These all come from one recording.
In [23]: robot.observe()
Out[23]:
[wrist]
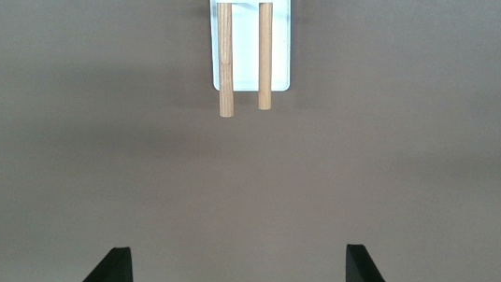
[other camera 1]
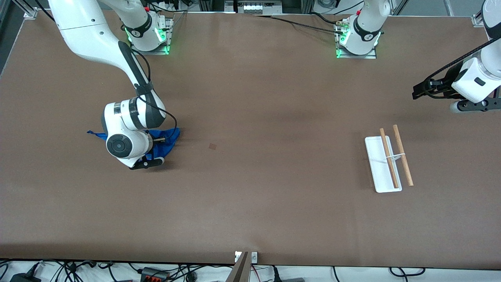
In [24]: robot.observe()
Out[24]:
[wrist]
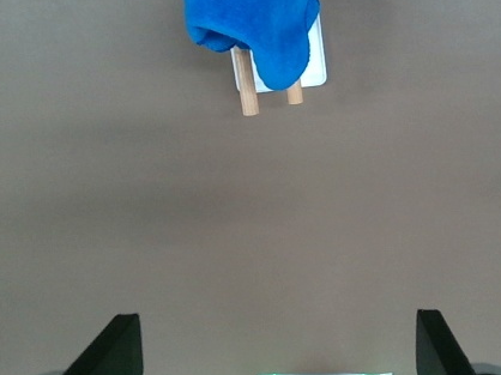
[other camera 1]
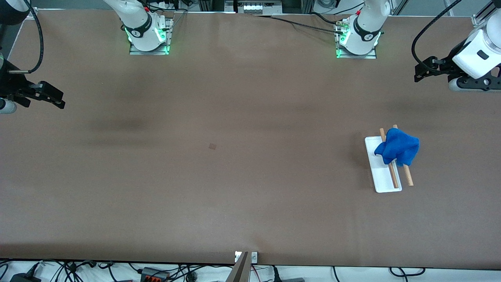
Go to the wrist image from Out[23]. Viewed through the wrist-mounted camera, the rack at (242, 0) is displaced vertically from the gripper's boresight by 18 centimetres up.
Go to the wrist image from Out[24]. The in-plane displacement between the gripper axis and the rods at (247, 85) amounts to 5 centimetres to the left and 9 centimetres up.
